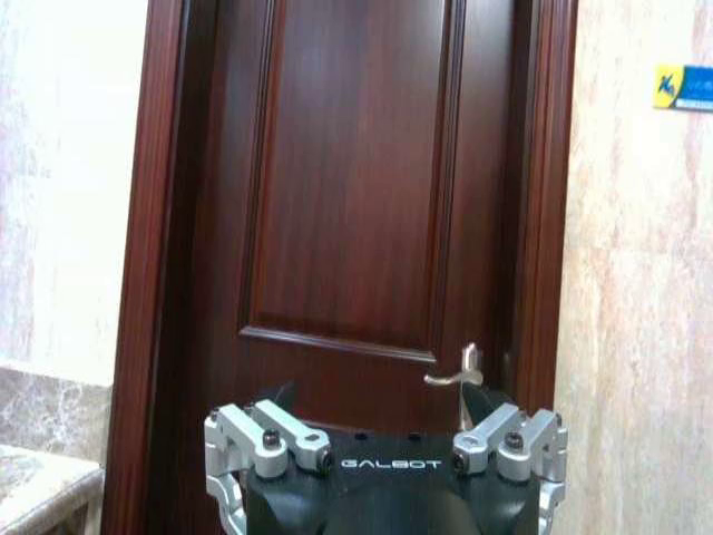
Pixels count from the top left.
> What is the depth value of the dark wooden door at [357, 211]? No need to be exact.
78 centimeters
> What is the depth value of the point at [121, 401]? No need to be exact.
67 centimeters
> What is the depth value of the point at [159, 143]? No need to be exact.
69 centimeters
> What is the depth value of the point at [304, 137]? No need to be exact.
79 centimeters
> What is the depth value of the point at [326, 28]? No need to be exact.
79 centimeters
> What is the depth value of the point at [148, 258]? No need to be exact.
68 centimeters
